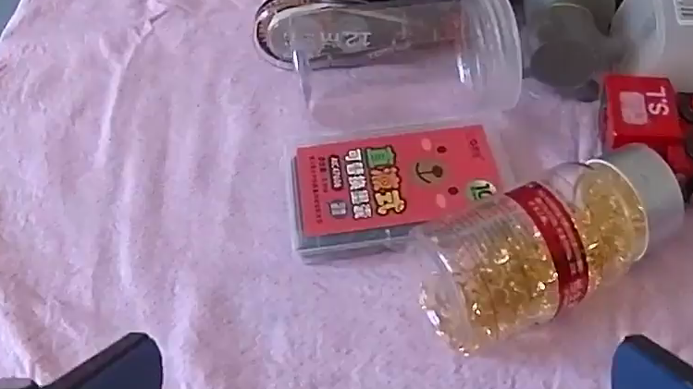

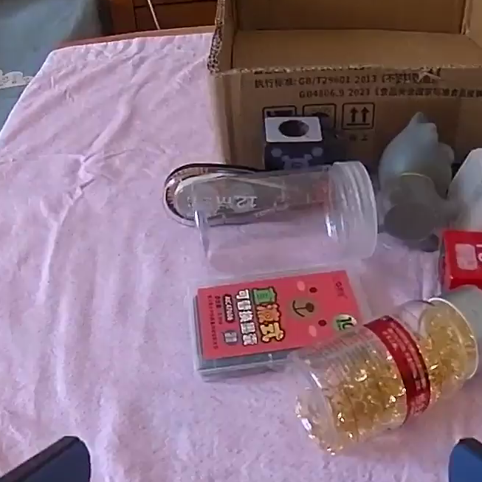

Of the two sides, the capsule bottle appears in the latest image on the right.
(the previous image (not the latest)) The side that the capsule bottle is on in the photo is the right.
